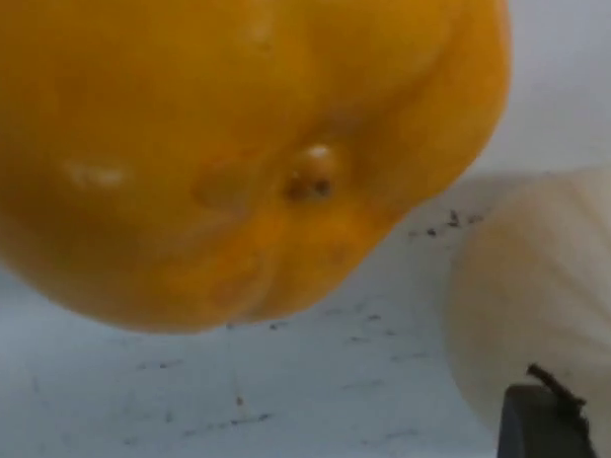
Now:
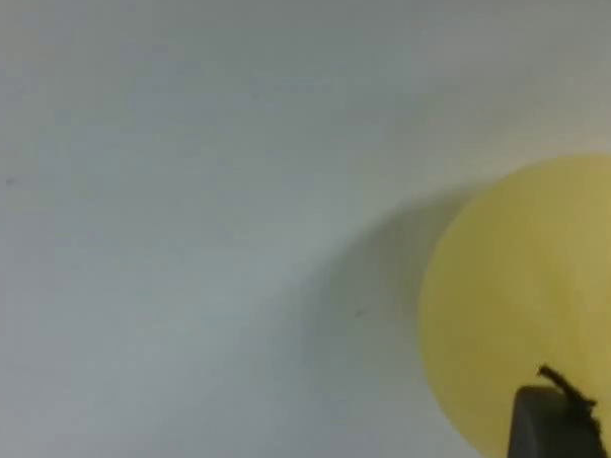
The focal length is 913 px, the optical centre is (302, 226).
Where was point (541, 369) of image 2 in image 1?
moved
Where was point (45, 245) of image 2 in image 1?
out of view
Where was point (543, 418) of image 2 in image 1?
on the gripper
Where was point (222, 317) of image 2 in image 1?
out of view
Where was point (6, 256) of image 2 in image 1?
out of view
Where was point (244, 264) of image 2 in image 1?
out of view
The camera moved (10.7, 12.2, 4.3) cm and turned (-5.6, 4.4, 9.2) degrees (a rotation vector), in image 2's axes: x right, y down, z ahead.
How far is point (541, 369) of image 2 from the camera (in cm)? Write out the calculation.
Match in image 1: it moved, so can't triangulate
Estimated depth ≈ 13.3 cm
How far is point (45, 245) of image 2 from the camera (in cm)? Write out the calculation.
Match in image 1: out of view, so can't triangulate
Estimated depth ≈ 16.3 cm
